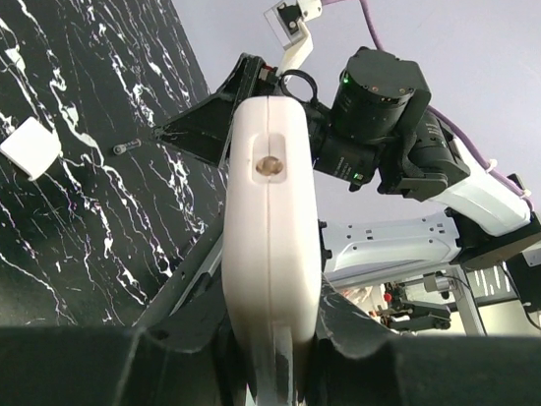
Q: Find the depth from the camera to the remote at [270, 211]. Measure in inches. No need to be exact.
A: about 3 in
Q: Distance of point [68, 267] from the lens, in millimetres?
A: about 317 mm
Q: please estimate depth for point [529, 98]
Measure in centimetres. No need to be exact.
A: about 71 cm
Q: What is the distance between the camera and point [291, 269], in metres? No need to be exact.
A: about 0.06 m
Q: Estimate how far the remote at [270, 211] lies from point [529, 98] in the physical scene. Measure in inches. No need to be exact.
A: about 33 in
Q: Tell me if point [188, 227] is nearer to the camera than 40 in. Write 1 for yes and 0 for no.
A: 1
